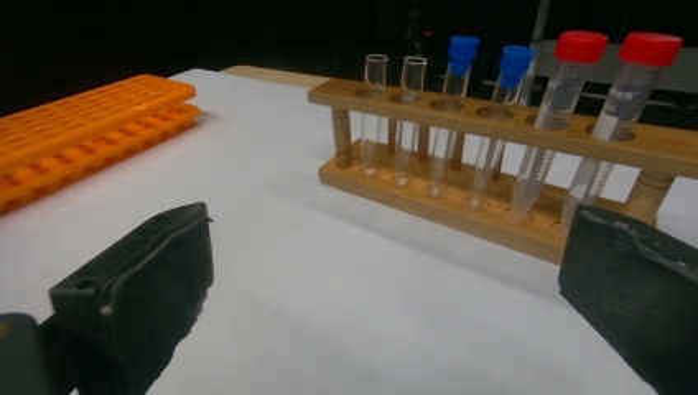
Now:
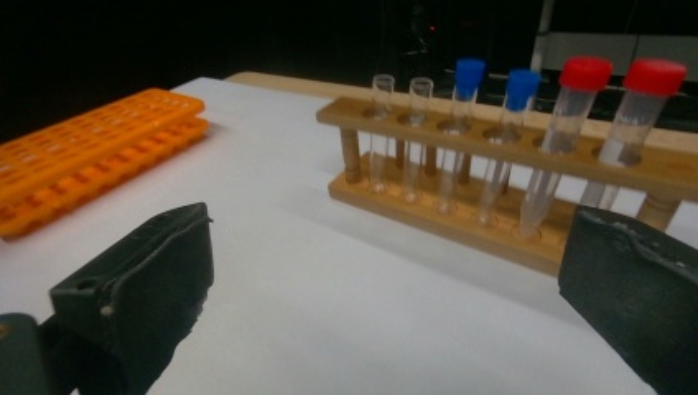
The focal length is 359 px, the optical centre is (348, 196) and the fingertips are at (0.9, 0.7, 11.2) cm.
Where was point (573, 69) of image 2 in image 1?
[568, 41]
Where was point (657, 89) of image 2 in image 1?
[653, 60]
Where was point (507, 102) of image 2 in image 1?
[501, 79]
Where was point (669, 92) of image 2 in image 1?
[664, 65]
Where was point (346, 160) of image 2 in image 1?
[337, 143]
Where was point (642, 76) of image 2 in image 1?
[638, 47]
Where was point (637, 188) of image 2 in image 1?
[631, 165]
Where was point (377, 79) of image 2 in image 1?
[370, 57]
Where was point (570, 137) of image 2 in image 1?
[563, 113]
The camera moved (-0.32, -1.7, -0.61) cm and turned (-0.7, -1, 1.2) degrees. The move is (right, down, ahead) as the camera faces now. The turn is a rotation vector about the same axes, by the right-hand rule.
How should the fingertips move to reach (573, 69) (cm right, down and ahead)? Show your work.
Match in image 1: (568, 41)
Lens distortion: small
With the camera's turn undone = (568, 41) rotated by (0.7, 1, -1.2) degrees = (575, 29)
Disparity in y = 29 − 69 = -40 px
Pixels from centre = 29 − 196 = -167 px
Depth = (focal length × move down − pixels from centre × move ahead) / disparity = (359 × (-1.7) − (-167) × (-0.61)) / (-40) = (-610.3 − 101.87) / (-40) = -712.17 / (-40) = 17.8 cm
Right of the camera ≈ 11.3 cm
Down from the camera ≈ -6.4 cm
Offset = (right, down, depth) − fingertips = (11.3, -6.4, 17.8) − (0.9, 0.7, 11.2) = (10.4, -7.1, 6.6) cm
Between the fingers? no
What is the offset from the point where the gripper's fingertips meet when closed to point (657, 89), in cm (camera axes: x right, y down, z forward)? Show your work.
Match in image 1: (653, 60)
Lens distortion: small
With the camera's turn undone = (653, 60) rotated by (0.7, 1, -1.2) degrees = (662, 46)
Disparity in y = 46 − 89 = -43 px
Pixels from centre = 46 − 196 = -150 px
Depth = (focal length × move down − pixels from centre × move ahead) / disparity = (359 × (-1.7) − (-150) × (-0.61)) / (-43) = (-610.3 − 91.5) / (-43) = -701.8 / (-43) = 16.3 cm
Right of the camera ≈ 14.2 cm
Down from the camera ≈ -4.9 cm
Offset = (right, down, depth) − fingertips = (14.2, -4.9, 16.3) − (0.9, 0.7, 11.2) = (13.3, -5.6, 5.1) cm
Between the fingers? no
